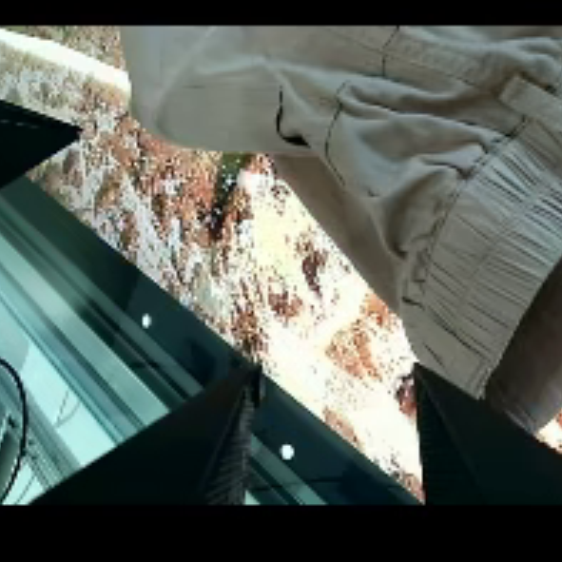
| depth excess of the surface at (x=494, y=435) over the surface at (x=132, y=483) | 0.021 m |
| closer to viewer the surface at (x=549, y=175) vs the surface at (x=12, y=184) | the surface at (x=549, y=175) |
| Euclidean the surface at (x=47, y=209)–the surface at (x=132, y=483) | 0.490 m |
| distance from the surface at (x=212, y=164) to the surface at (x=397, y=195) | 0.237 m |
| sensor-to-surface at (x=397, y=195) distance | 0.213 m |
